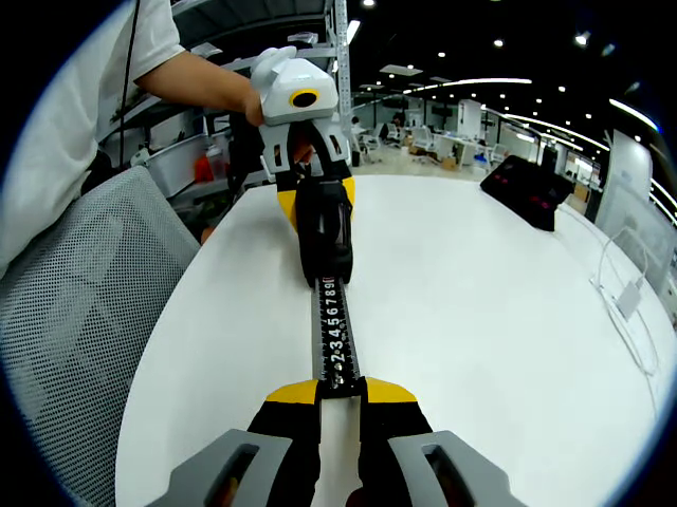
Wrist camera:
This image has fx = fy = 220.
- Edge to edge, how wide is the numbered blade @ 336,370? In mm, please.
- It's about 25 mm across.
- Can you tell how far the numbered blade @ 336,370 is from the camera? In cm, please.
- It's 11.7 cm away.
